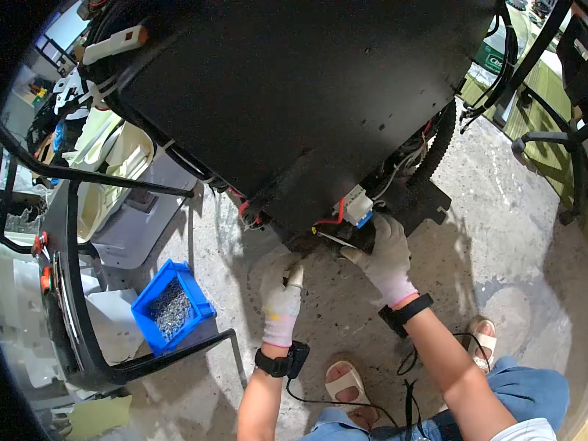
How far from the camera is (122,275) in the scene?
27.73 inches

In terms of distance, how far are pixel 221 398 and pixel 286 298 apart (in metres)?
0.575

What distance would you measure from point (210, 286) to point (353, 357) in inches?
17.88

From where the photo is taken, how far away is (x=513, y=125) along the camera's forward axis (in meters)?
0.496

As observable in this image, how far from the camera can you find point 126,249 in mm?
701

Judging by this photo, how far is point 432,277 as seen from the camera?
506 millimetres

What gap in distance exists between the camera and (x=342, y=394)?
16.46 inches

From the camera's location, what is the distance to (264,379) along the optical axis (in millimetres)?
285

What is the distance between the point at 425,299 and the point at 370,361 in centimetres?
30.8

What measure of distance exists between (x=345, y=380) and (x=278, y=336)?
0.907ft

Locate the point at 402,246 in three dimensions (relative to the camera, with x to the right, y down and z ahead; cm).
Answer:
(17.1, 4.1, 33.1)

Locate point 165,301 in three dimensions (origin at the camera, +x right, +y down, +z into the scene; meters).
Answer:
(-0.444, 0.259, 0.643)

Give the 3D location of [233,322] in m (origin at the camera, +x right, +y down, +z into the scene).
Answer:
(-0.183, 0.289, 0.593)

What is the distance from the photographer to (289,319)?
316 mm

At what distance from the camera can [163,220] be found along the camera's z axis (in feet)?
2.358

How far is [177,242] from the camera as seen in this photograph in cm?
68.9

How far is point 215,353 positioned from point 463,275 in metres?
0.760
